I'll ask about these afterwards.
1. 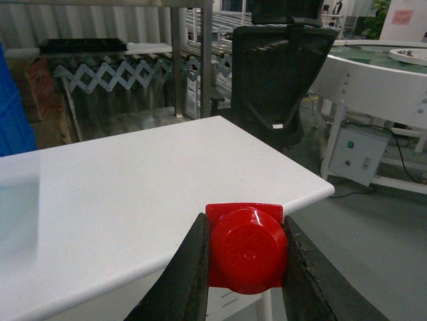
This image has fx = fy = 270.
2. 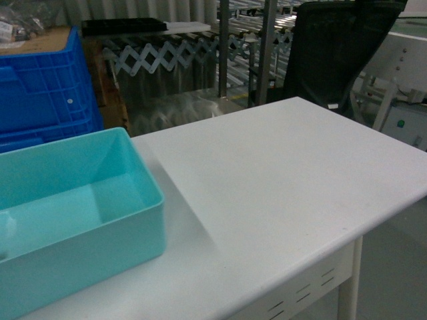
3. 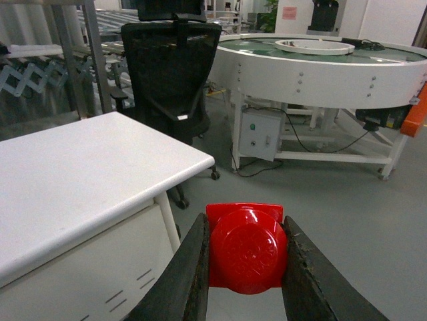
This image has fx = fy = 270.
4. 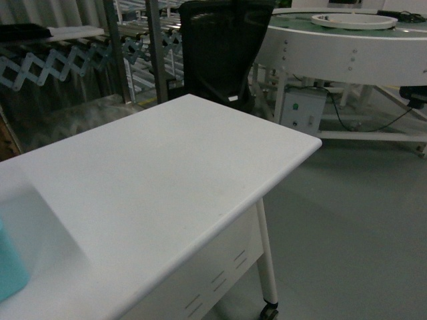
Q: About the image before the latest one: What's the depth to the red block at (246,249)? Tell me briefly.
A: 8.3cm, roughly.
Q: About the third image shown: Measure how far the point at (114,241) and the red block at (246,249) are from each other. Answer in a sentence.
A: I get 67.7cm.
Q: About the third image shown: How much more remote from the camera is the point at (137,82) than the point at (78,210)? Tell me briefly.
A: About 78.7cm further away.
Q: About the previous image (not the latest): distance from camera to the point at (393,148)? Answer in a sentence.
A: It's 192.8cm away.
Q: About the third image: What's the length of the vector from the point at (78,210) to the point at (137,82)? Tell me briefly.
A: Looks like 93.6cm.
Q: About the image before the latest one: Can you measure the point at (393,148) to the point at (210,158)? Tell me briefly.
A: 180.3cm
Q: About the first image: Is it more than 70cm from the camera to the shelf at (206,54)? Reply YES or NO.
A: YES
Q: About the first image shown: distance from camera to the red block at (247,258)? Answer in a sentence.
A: The depth is 8.5cm.
